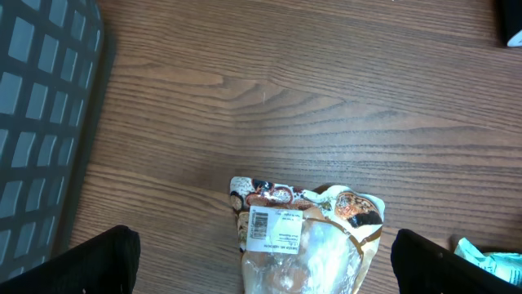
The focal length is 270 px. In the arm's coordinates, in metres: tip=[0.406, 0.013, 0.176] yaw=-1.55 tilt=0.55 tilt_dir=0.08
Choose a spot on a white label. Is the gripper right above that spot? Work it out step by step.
White label: at (274, 224)
Where the gripper would land: (268, 199)
Offset right in the image ~ 0.006 m
Offset up in the image ~ -0.021 m
Image right, in the arm's axes = (cos(yaw), sin(yaw)) = (cos(-1.55), sin(-1.55)) = (0.021, -1.000)
Image up, in the arm's axes = (-sin(yaw), cos(yaw)) = (1.000, 0.021)
Move = offset right * image right + offset up * image up = 0.006 * (0.021, -1.000) + (-0.021) * (1.000, 0.021) = (-0.021, -0.006) m
Target = tip + move = (0.406, 0.013) + (-0.021, -0.006) = (0.385, 0.007) m
Length of the move = sqrt((-0.021)**2 + (-0.006)**2) = 0.022 m
Lined up (within 0.02 m)? 0.022 >= 0.02, so no
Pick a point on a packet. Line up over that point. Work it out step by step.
Packet: at (308, 232)
Where the gripper would land: (268, 199)
Offset right in the image ~ 0.037 m
Offset up in the image ~ -0.030 m
Image right, in the arm's axes = (cos(yaw), sin(yaw)) = (cos(-1.55), sin(-1.55)) = (0.021, -1.000)
Image up, in the arm's axes = (-sin(yaw), cos(yaw)) = (1.000, 0.021)
Move = offset right * image right + offset up * image up = 0.037 * (0.021, -1.000) + (-0.030) * (1.000, 0.021) = (-0.029, -0.038) m
Target = tip + move = (0.406, 0.013) + (-0.029, -0.038) = (0.377, -0.025) m
Length of the move = sqrt((-0.029)**2 + (-0.038)**2) = 0.048 m
Lined up already (within 0.02 m)? 0.048 >= 0.02, so no
